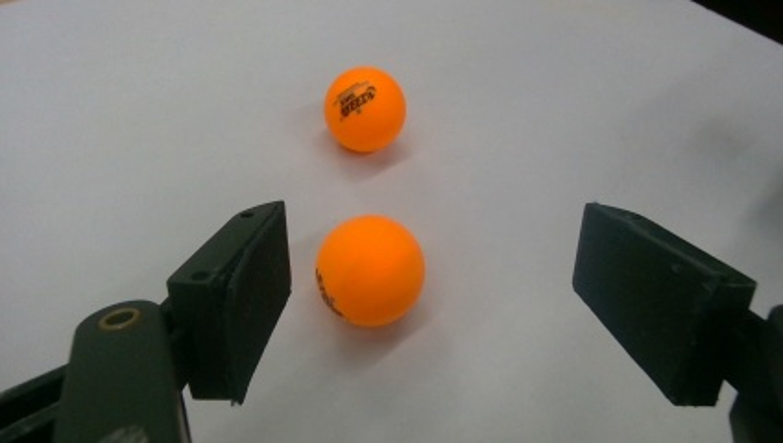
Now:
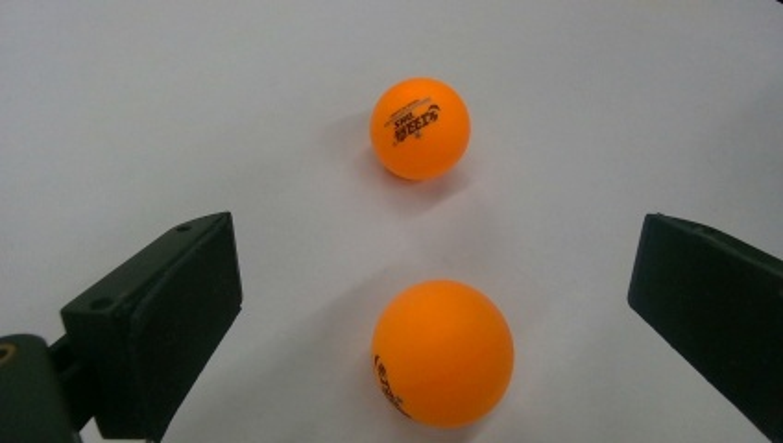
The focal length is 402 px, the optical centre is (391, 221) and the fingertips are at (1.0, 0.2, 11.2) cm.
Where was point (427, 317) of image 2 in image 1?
[355, 237]
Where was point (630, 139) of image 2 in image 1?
[554, 120]
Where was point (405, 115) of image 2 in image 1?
[348, 95]
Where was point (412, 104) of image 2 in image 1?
[354, 86]
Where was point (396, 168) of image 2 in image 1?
[345, 141]
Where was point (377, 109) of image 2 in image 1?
[328, 93]
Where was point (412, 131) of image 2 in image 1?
[354, 108]
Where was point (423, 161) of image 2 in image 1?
[366, 133]
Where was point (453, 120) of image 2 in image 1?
[389, 99]
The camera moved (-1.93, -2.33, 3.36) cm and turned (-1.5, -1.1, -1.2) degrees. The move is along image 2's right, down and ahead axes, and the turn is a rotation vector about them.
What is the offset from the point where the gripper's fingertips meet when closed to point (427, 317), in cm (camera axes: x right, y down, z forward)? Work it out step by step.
Same point in image 1: (355, 237)
Lens distortion: small
Corrected for the turn = (355, 237) rotated by (1.5, 1.1, 1.2) degrees = (363, 226)
Disparity in y = 226 − 317 = -91 px
Pixels from centre = 226 − 221 = 5 px
Depth = (focal length × move down − pixels from centre × move ahead) / disparity = (402 × (-2.33) − 5 × 3.36) / (-91) = (-936.66 − 16.8) / (-91) = -953.46 / (-91) = 10.5 cm
Right of the camera = (x − centre x) × depth / focal length = (427 − 391) × 10.5 / 402 = 0.9 cm
Down from the camera = (y − centre y) × depth / focal length = (317 − 221) × 10.5 / 402 = 2.5 cm
Offset = (right, down, depth) − fingertips = (0.9, 2.5, 10.5) − (1.0, 0.2, 11.2) = (-0.1, 2.3, -0.7) cm
Would the fingertips close on that exact spot? no
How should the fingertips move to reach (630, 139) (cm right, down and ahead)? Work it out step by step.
Same point in image 1: (554, 120)
Lens distortion: small
Corrected for the turn = (554, 120) rotated by (1.5, 1.1, 1.2) degrees = (566, 111)
Disparity in x = 566 − 630 = -64 px
Pixels from centre = 566 − 391 = 175 px
Depth = (focal length × move right − pixels from centre × move ahead) / disparity = (402 × (-1.93) − 175 × 3.36) / (-64) = (-775.86 − 588) / (-64) = -1363.86 / (-64) = 21.3 cm
Right of the camera = (x − centre x) × depth / focal length = (630 − 391) × 21.3 / 402 = 12.7 cm
Down from the camera = (y − centre y) × depth / focal length = (139 − 221) × 21.3 / 402 = -4.3 cm
Offset = (right, down, depth) − fingertips = (12.7, -4.3, 21.3) − (1.0, 0.2, 11.2) = (11.7, -4.5, 10.1) cm
Would the fingertips close on that exact spot? no
